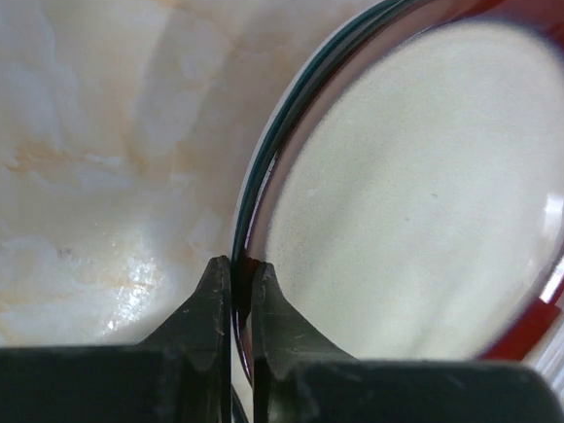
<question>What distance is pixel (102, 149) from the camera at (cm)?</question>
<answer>It's about 14.8 centimeters away.</answer>
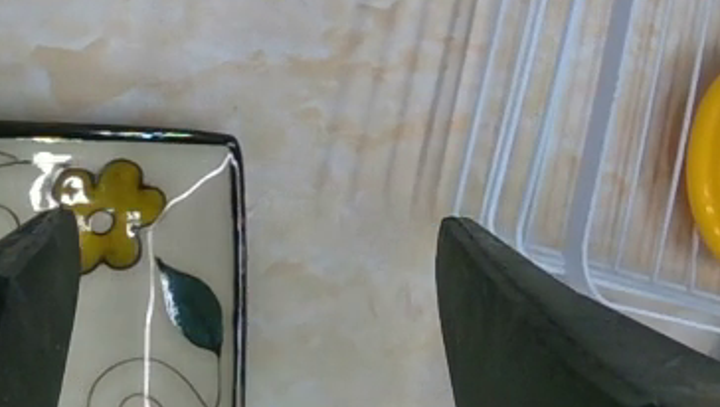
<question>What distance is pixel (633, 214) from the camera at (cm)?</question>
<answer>It's about 49.5 centimeters away.</answer>
